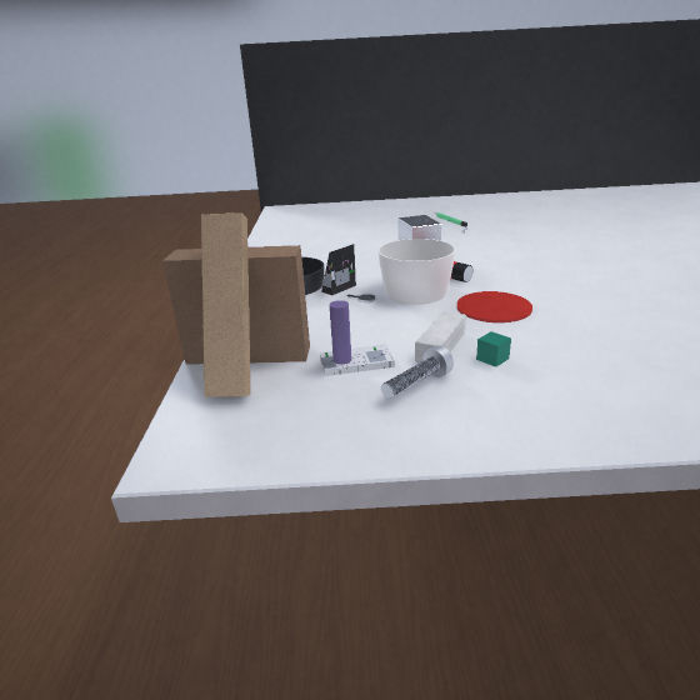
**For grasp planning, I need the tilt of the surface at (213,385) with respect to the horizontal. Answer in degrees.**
61

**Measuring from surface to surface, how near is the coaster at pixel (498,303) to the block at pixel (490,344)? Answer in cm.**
7.6

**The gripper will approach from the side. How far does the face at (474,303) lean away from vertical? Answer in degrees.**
90

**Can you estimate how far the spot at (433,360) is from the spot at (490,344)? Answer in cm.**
6.8

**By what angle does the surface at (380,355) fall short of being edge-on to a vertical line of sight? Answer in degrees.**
89

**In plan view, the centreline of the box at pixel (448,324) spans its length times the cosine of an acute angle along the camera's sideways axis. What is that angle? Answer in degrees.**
62

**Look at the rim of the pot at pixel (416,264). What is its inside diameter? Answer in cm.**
10.1

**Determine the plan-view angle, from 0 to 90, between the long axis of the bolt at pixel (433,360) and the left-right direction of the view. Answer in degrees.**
43

